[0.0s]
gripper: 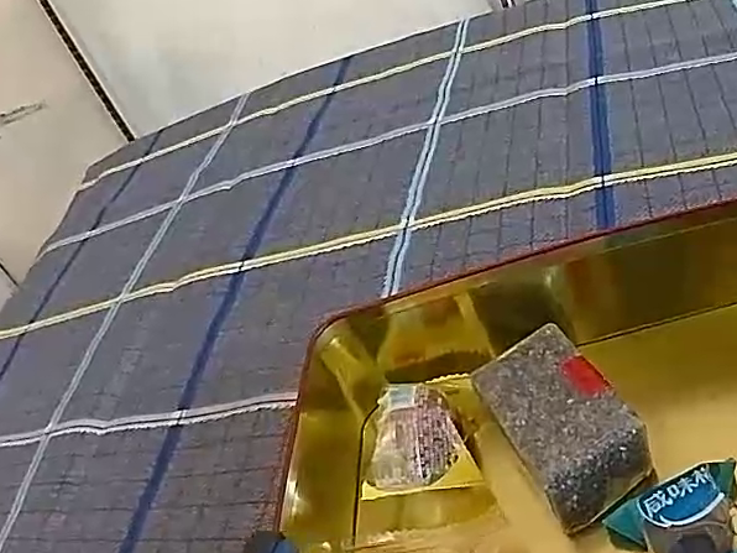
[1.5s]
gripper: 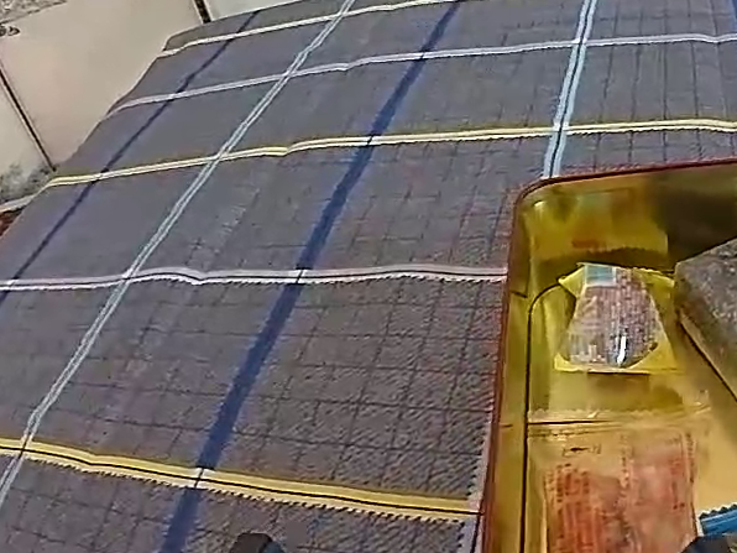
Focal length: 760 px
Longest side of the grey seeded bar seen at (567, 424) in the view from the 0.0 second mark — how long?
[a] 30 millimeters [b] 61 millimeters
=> b
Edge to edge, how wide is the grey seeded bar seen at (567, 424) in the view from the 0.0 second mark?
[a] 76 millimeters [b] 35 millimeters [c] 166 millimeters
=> b
